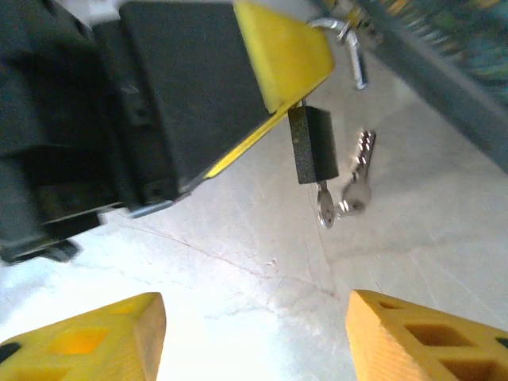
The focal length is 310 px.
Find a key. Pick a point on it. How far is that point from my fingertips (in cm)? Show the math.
Where the fingertips would meet: pixel (255, 309), depth ≈ 9.3 cm
Key: pixel (357, 194), depth ≈ 14.8 cm
Forward = object depth − fingertip depth = 14.8 − 9.3 = 5.5 cm
Right of the fingertips ≈ 5.0 cm
Down from the fingertips ≈ -3.4 cm
Total distance = √(forward² + right² + down²) = √(5.5² + 5.0² + (-3.4)²) = 8.2 cm
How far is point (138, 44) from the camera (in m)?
0.089
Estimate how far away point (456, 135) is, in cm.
12.7
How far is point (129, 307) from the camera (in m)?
0.081
